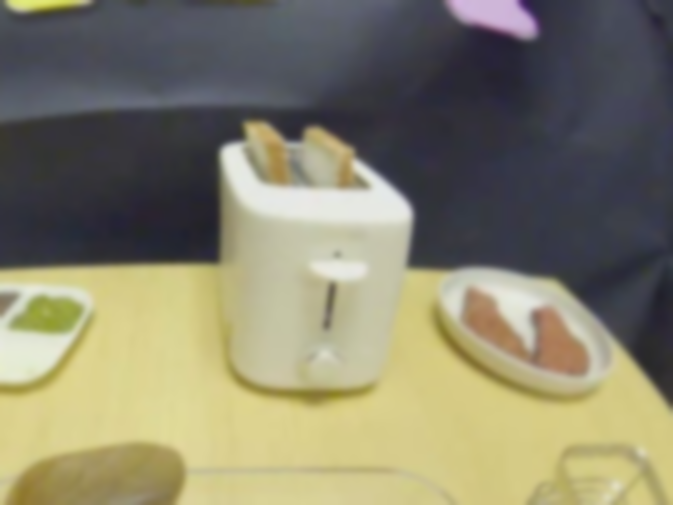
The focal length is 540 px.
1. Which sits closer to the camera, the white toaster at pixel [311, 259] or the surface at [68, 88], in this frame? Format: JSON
{"estimate": "white toaster at pixel [311, 259]"}
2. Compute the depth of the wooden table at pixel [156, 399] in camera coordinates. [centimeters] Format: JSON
{"estimate_cm": 37.4}
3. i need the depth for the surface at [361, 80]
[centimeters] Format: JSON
{"estimate_cm": 70.3}
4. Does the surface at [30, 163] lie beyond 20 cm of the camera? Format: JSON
{"estimate": true}
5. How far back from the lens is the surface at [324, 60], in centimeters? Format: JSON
{"estimate_cm": 68.1}
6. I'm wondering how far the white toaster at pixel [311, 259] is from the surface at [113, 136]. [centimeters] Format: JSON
{"estimate_cm": 39.5}
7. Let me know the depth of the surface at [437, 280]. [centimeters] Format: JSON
{"estimate_cm": 67.0}
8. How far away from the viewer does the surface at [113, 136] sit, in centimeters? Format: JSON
{"estimate_cm": 61.5}
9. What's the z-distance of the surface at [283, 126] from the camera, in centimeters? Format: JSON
{"estimate_cm": 68.8}
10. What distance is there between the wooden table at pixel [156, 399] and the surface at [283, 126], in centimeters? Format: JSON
{"estimate_cm": 45.1}
